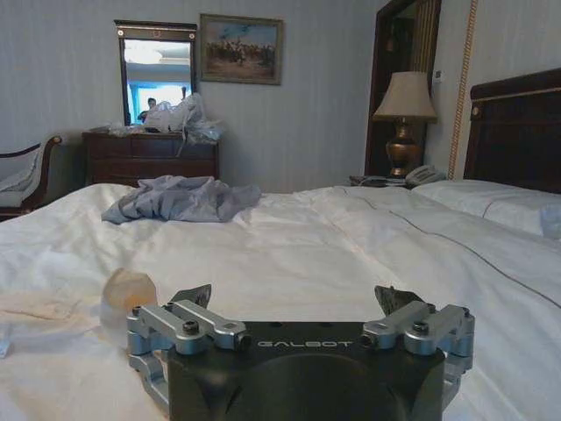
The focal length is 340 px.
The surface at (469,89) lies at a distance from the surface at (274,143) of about 2.0 m.
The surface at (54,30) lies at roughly 3.2 m from the camera.
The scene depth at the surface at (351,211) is 1.1 m.
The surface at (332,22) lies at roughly 3.4 m from the camera.
